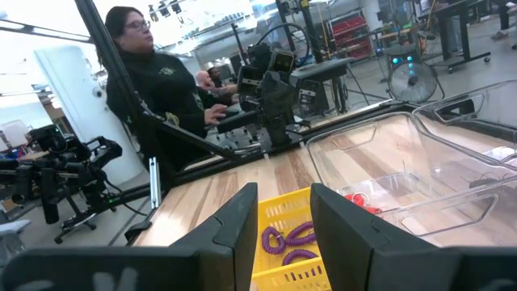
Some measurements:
**How far forward along the approach axis does the yellow tray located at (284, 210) sit relative to the gripper's fingertips? A rough figure will do. Say it as you would aloud.**
two hundred forty-nine millimetres

**How far must I push the gripper forward so the fingertips line up with the purple coil located at (271, 250)? A rough figure will do. Say it as you would aloud.**
one hundred eighty-five millimetres

**What vertical offset, in the gripper frame, lies between the yellow tray and the gripper's approach axis? A rough figure will do. Say it as you would aloud.**
down: one hundred seventy-seven millimetres

